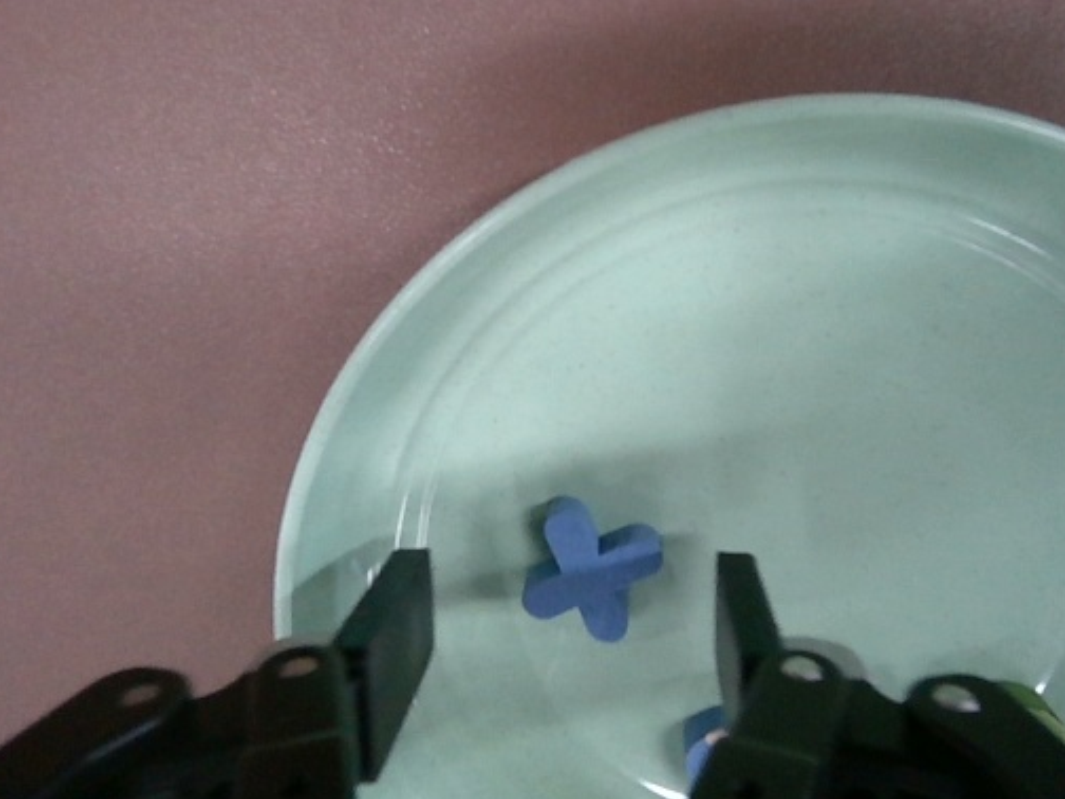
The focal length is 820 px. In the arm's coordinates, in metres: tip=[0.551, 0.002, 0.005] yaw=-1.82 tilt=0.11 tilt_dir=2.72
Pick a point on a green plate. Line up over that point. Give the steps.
Green plate: pixel (922, 354)
Going straight down, the gripper lands at: (570, 619)
Gap right in the image ≈ 0.069 m
Gap up in the image ≈ 0.053 m
Image right, in the arm's axes = (cos(yaw), sin(yaw)) = (cos(-1.82), sin(-1.82)) = (-0.247, -0.969)
Image up, in the arm's axes = (-sin(yaw), cos(yaw)) = (0.969, -0.247)
Move = gap right × image right + gap up × image up = 0.069 × (-0.247, -0.969) + 0.053 × (0.969, -0.247) = (0.034, -0.080) m
Target = tip + move = (0.551, 0.002) + (0.034, -0.080) = (0.585, -0.078) m
Distance to move = √(0.034² + (-0.080)²) = 0.087 m
Already lined up (within 0.02 m)? 0.087 ≥ 0.02, so no
